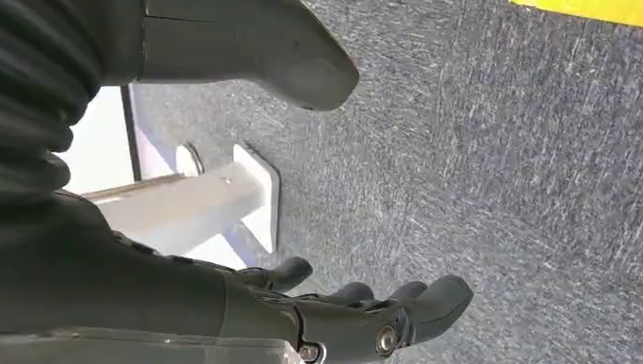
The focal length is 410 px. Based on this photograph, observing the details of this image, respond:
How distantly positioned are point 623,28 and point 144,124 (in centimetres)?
217.4

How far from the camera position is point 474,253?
0.729m

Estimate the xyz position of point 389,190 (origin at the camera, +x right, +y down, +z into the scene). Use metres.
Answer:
(0.149, 0.017, 0.871)

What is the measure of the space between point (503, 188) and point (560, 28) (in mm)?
252

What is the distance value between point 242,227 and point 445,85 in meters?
1.048

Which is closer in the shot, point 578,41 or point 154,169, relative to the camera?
point 578,41

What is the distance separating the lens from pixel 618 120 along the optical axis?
48.7 cm

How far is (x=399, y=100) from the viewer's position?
787 mm

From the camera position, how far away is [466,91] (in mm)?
661

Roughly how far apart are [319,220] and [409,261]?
0.324 meters

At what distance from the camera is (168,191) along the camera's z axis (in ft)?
3.954

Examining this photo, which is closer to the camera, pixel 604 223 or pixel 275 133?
pixel 604 223

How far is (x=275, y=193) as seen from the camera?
126.0 centimetres

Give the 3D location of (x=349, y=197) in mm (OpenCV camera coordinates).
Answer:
(70, 38, 992)

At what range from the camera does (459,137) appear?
2.279 feet

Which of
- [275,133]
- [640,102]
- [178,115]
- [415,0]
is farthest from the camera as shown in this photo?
[178,115]

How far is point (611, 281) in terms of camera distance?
1.779 feet

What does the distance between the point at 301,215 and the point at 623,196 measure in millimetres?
832

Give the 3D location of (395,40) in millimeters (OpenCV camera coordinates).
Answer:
(140, -267, 756)

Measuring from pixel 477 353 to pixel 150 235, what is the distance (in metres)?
0.819

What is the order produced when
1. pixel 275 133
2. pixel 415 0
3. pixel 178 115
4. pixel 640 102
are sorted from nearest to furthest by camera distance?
pixel 640 102 < pixel 415 0 < pixel 275 133 < pixel 178 115

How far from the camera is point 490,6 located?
591 millimetres
